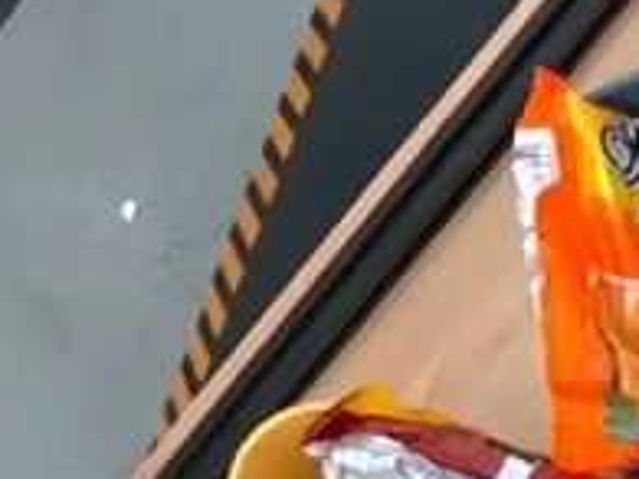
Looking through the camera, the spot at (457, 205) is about 0.4 m away.
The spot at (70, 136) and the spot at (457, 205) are 1.3 m apart.
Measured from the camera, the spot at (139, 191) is 1.6 m away.
